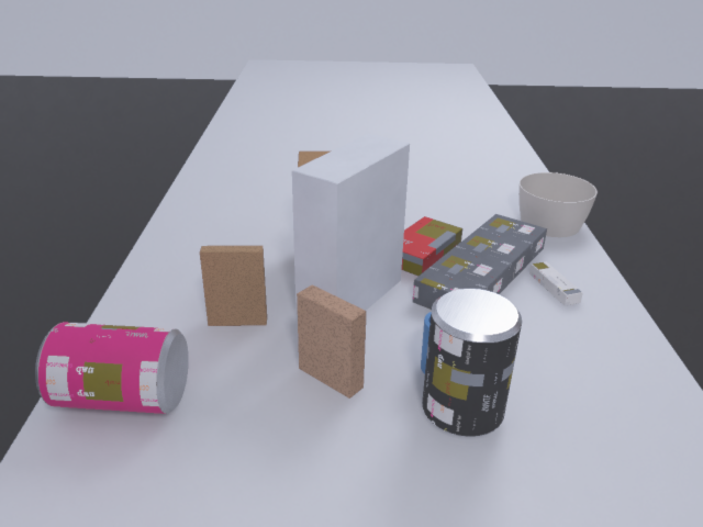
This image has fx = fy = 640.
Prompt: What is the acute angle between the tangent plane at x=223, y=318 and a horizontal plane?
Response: 90 deg

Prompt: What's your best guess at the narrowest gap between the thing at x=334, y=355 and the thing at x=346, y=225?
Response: 4 centimeters

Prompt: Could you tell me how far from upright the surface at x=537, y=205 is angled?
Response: 7 deg

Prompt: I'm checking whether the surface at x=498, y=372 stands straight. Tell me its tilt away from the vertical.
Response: 0 deg

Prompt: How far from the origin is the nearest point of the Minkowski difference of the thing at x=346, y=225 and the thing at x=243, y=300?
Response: 3 centimeters

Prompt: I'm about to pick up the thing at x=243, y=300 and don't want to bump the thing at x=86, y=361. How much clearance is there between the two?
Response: 8 centimeters

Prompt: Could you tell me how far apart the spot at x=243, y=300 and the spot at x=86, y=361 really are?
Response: 18 centimeters

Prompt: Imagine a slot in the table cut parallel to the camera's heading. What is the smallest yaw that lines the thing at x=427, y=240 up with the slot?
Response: 35 deg

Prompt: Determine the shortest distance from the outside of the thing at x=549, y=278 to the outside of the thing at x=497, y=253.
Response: 1 centimeter

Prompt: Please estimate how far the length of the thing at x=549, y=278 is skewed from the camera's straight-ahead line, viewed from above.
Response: 19 deg

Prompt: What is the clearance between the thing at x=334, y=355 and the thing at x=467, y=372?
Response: 6 centimeters

